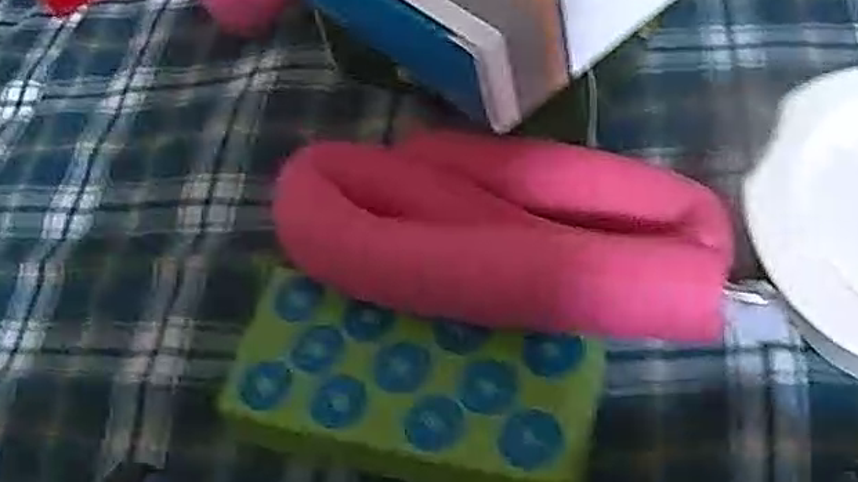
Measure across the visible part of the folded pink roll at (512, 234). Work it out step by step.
Actual size ≈ 7.6 cm
Endpoints: (273, 206), (735, 260)
Size in the image = √((735 - 273)² + (260 - 206)²) = 465 px
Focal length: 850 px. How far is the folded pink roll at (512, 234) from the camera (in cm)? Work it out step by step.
Distance = focal length · actual size / size in the image = 850 · 7.6 / 465 = 13.9 cm
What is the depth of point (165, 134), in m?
0.19
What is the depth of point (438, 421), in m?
0.13
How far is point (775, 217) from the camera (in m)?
0.13
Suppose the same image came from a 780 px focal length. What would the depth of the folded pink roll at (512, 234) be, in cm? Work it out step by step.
Distance = focal length · actual size / size in the image = 780 · 7.6 / 465 = 12.7 cm
